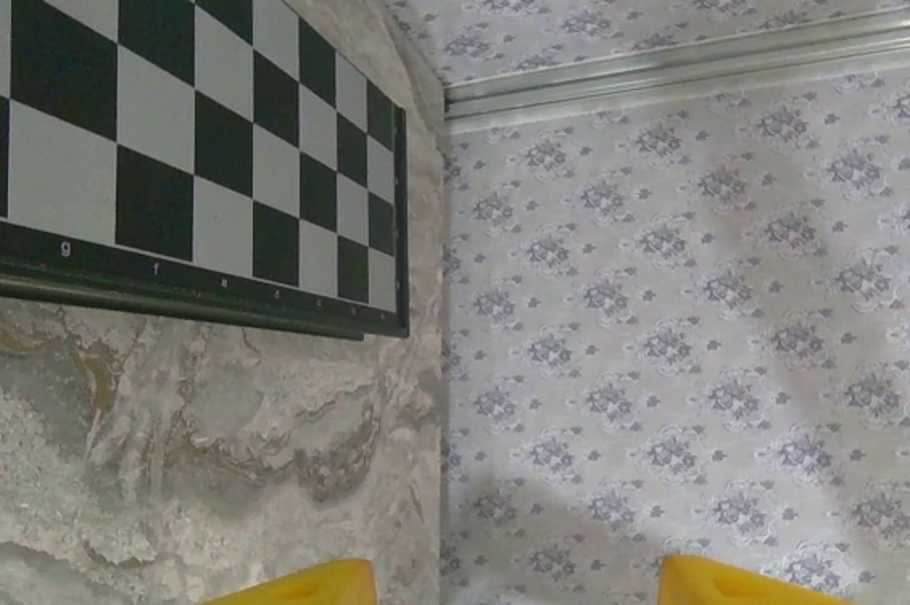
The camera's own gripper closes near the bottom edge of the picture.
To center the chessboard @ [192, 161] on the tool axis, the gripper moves 14 centimetres left and 3 centimetres up.
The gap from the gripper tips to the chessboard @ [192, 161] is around 26 centimetres.
